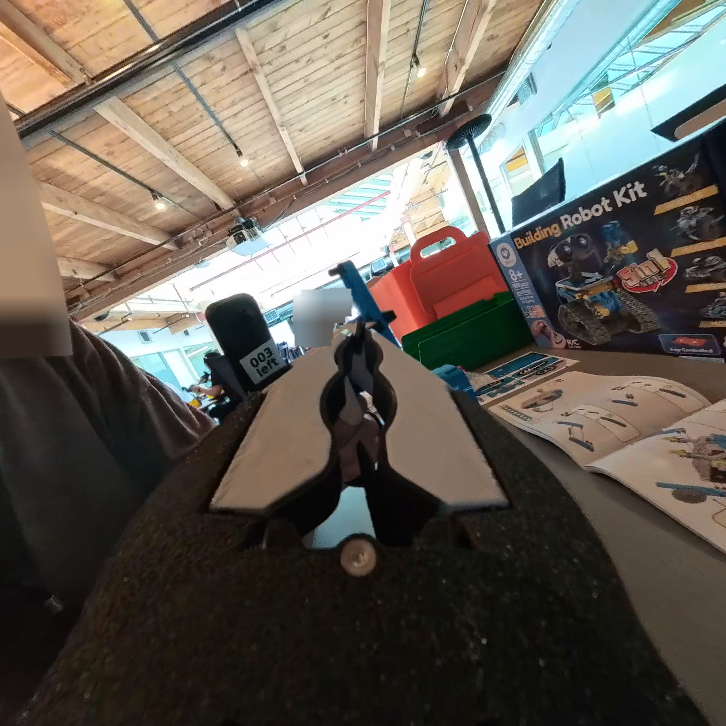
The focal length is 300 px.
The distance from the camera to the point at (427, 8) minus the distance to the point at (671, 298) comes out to 2.75 metres.
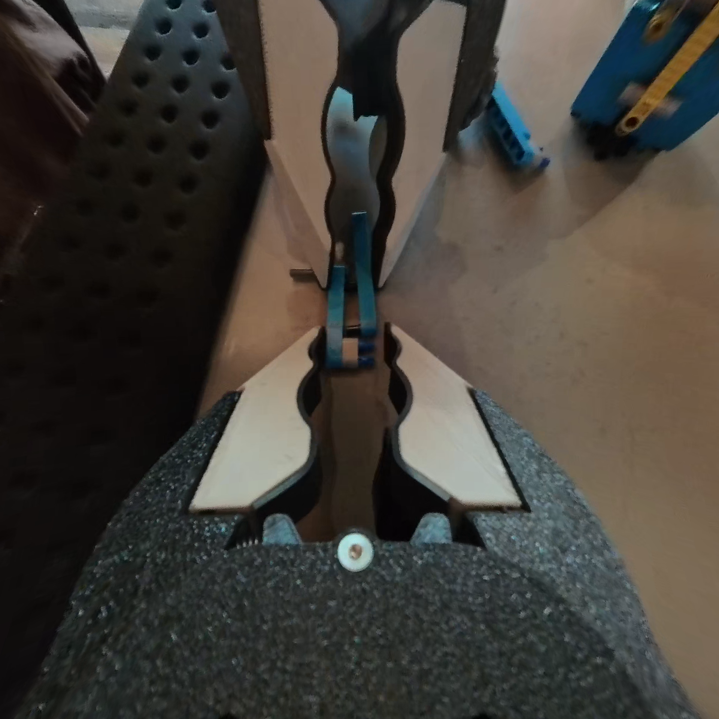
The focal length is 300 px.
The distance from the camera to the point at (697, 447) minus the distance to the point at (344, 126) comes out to -0.05 metres.
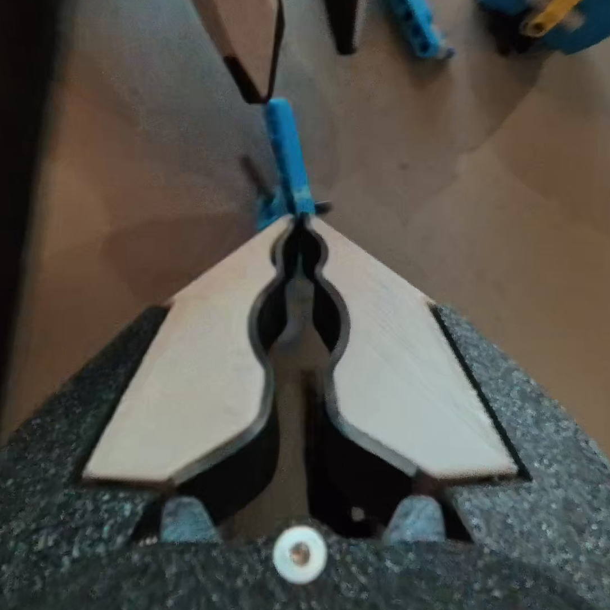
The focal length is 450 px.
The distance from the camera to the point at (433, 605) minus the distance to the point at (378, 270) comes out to -0.05 metres.
